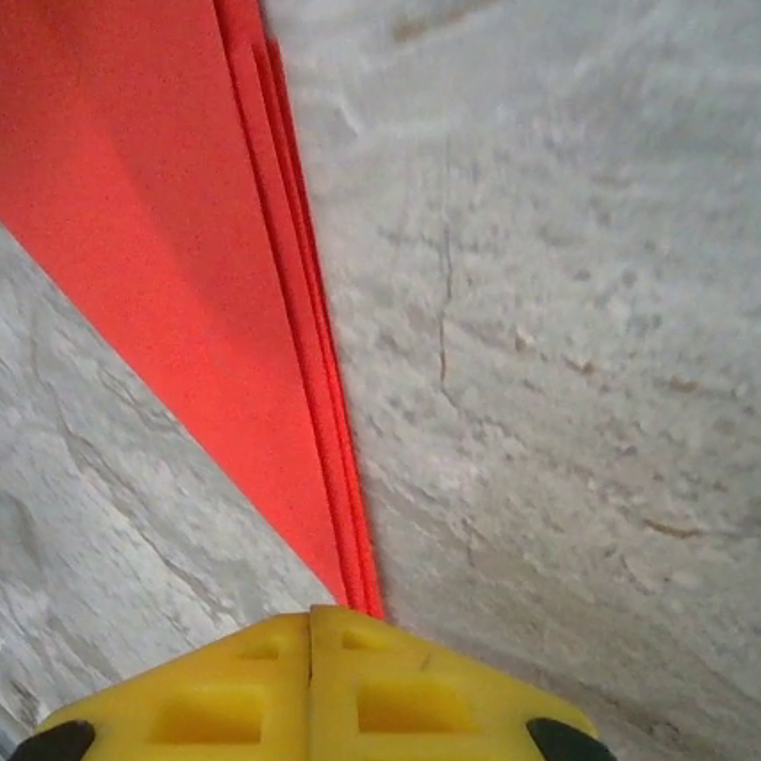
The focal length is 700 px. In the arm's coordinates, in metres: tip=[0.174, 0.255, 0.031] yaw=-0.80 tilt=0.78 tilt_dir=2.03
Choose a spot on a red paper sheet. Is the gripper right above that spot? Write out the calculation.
Red paper sheet: pixel (136, 148)
Spot straight below the gripper: (398, 588)
Error right in the picture ≈ -0.057 m
Error up in the picture ≈ 0.069 m
Picture right, in the arm's axes = (cos(yaw), sin(yaw)) = (cos(-0.80), sin(-0.80)) = (0.697, -0.717)
Picture up, in the arm's axes = (-sin(yaw), cos(yaw)) = (0.717, 0.697)
Move = error right × picture right + error up × picture up = -0.057 × (0.697, -0.717) + 0.069 × (0.717, 0.697) = (0.010, 0.089) m
Target = tip + move = (0.174, 0.255) + (0.010, 0.089) = (0.184, 0.344) m
Length of the move = √(0.010² + 0.089²) = 0.090 m
Lined up (within 0.02 m)? 0.090 ≥ 0.02, so no
